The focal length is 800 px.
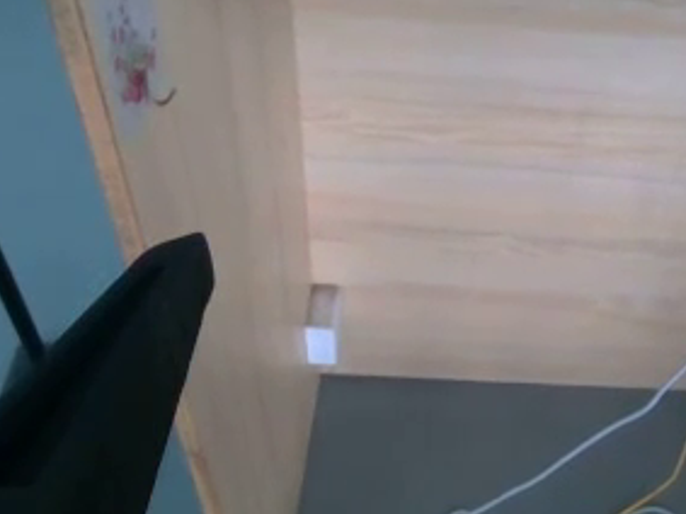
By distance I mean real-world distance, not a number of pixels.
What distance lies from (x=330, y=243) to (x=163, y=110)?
0.67 meters

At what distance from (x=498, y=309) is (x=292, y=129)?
17.82 inches

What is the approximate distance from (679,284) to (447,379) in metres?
0.40

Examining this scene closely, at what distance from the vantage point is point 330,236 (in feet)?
3.75

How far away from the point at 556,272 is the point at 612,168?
193 mm

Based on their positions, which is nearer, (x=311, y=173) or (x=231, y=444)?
(x=231, y=444)

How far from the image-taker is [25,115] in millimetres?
1695

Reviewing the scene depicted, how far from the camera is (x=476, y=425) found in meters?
1.27

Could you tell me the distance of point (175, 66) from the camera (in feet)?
1.66

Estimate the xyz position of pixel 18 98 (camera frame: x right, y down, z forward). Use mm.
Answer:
(-618, -299, 1728)

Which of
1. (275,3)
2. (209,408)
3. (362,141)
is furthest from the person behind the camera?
(362,141)

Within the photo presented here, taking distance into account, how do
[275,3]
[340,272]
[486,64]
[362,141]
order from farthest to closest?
[340,272] → [362,141] → [486,64] → [275,3]

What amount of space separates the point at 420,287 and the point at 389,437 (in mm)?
249

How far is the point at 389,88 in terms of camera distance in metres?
0.97

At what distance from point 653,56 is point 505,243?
324 millimetres

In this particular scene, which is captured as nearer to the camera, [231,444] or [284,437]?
[231,444]

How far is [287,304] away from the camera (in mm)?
986

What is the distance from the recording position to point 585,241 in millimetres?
1112

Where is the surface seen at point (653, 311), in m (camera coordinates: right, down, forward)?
(0.468, 0.087, 1.195)

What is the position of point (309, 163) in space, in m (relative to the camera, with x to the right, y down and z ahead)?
(-0.040, -0.111, 1.060)

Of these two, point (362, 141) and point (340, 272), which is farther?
point (340, 272)

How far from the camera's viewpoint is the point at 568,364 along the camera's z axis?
4.244 ft

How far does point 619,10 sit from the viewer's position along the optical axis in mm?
880
